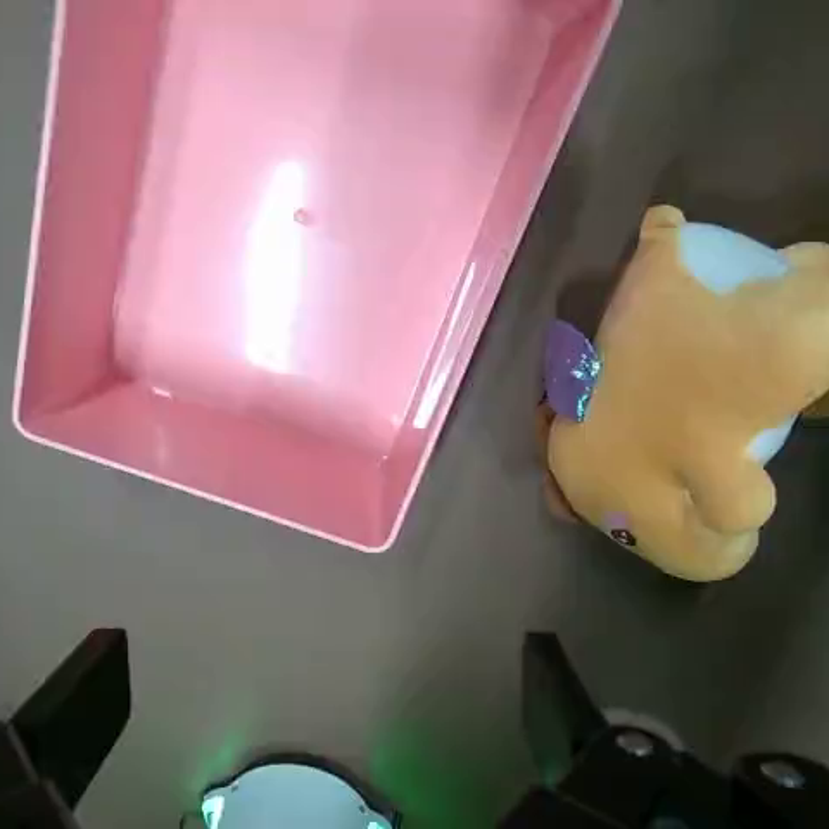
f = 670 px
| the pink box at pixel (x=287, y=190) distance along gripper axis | 29 centimetres |
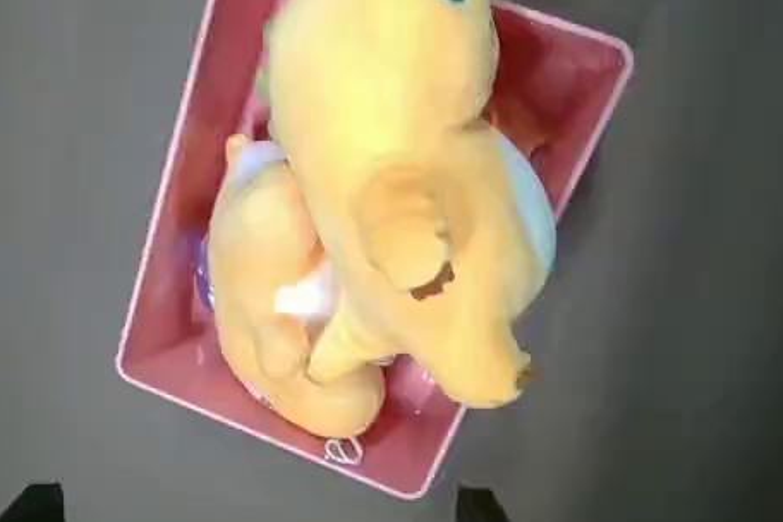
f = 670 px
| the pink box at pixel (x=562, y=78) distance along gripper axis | 31 centimetres |
